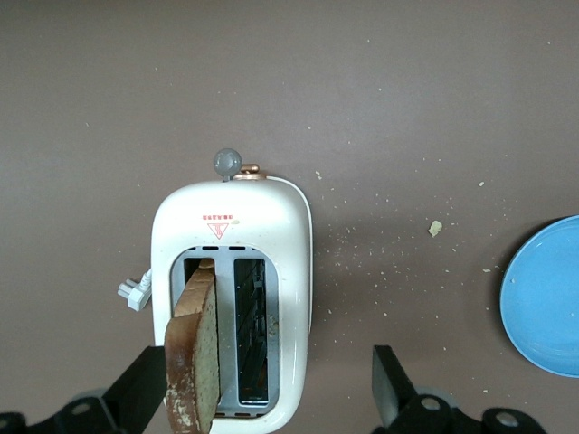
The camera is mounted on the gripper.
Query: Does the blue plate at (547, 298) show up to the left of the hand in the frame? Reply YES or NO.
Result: NO.
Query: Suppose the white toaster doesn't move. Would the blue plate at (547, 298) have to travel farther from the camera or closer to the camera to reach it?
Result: closer
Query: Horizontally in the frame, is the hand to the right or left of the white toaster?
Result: right
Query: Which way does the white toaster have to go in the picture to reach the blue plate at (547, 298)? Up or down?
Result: down
